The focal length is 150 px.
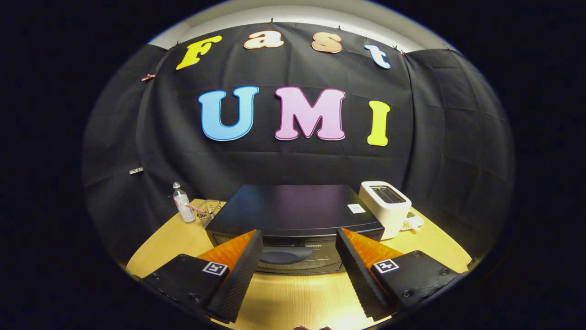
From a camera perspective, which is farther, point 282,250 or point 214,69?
point 214,69

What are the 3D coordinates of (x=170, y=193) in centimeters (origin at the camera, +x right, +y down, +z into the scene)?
(-75.6, 15.4, 64.7)

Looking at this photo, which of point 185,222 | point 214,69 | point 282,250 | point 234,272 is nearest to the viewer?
point 234,272

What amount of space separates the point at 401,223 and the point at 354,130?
1.902ft

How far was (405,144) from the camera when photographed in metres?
0.81

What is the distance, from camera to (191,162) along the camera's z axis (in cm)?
64.9

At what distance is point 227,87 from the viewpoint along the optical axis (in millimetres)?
583

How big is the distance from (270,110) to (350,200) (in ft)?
1.94

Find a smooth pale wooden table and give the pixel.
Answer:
(293, 298)

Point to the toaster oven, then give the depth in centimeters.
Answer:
(295,216), 26.0 centimeters

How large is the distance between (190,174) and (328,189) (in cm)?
72.1

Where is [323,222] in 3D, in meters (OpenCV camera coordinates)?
(0.045, 0.100, 0.240)

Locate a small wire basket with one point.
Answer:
(208,211)

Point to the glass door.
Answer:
[298,256]

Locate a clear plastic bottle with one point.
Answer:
[183, 204]

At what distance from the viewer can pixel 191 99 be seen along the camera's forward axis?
555mm

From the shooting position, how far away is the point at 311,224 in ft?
0.77

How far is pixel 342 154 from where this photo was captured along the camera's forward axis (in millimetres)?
767

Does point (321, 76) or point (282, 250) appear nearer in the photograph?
point (282, 250)

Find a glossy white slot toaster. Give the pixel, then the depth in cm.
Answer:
[387,208], 34.9 cm

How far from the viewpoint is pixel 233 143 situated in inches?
26.67

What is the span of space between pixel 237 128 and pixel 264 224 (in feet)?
1.96

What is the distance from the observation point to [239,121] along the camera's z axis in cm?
65.2
